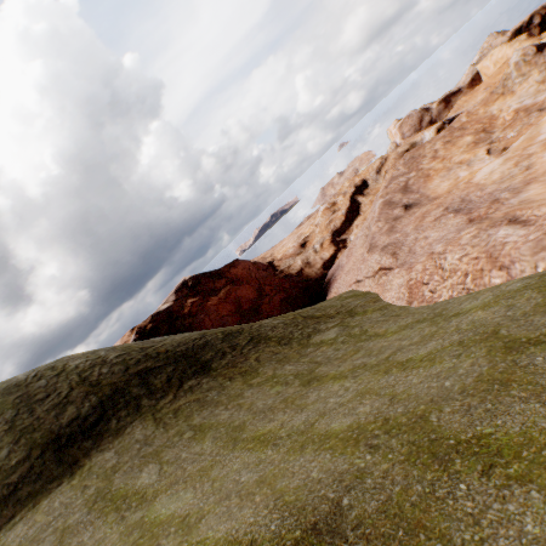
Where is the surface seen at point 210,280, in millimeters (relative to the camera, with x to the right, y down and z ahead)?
(-5719, 875, 34819)

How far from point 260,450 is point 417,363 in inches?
164

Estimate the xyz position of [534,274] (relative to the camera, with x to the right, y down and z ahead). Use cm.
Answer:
(713, 14, 1122)

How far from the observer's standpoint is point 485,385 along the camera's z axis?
21.3ft

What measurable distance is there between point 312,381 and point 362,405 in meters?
4.01

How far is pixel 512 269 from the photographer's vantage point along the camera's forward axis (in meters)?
12.1

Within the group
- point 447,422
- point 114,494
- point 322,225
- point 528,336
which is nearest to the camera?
point 447,422

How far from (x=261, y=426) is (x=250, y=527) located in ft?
16.5

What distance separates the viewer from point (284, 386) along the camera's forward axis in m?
12.6

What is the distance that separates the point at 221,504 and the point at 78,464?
853cm

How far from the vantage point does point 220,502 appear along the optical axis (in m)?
6.83

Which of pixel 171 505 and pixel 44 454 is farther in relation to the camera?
pixel 44 454

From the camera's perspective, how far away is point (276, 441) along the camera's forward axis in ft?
28.6

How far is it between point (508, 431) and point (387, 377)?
3.86 metres

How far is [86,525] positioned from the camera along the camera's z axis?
358 inches

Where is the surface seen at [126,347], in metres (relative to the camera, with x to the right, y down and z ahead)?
(-7.91, 4.08, 20.10)

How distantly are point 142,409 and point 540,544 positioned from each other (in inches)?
527

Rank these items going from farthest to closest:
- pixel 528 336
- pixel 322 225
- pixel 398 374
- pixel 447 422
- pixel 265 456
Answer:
pixel 322 225, pixel 398 374, pixel 265 456, pixel 528 336, pixel 447 422

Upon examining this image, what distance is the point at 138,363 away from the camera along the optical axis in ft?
55.9

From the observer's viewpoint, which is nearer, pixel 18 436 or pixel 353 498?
pixel 353 498

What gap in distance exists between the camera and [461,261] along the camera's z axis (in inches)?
561

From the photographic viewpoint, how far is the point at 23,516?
1100 cm

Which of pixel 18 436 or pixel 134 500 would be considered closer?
pixel 134 500
